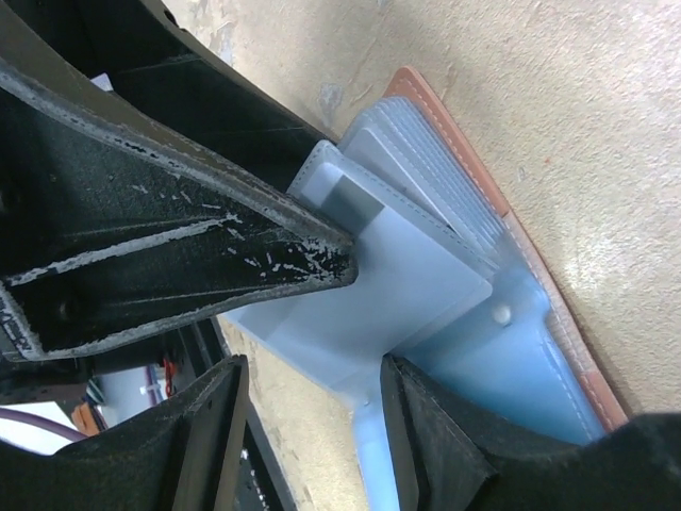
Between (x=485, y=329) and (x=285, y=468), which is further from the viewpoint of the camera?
(x=285, y=468)

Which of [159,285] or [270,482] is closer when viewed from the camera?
[159,285]

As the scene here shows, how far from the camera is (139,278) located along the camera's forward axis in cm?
11.4

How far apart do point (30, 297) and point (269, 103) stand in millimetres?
92

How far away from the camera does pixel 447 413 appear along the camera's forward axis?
89mm

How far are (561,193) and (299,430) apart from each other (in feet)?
0.574

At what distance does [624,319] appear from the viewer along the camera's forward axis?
10.4cm

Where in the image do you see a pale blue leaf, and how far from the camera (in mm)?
[404, 287], 130 mm

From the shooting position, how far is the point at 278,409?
25.0 centimetres

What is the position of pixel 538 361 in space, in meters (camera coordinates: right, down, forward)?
(0.047, 0.025, 0.112)

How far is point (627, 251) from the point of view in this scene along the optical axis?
0.102 metres

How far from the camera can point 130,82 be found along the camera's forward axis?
15.0cm

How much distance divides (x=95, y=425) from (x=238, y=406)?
700mm

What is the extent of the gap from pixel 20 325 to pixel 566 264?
128mm

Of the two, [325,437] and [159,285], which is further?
[325,437]

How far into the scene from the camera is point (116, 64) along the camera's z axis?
5.79 inches

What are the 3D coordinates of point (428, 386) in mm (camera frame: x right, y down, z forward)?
(20, 30, 106)

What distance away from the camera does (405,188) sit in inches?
4.95
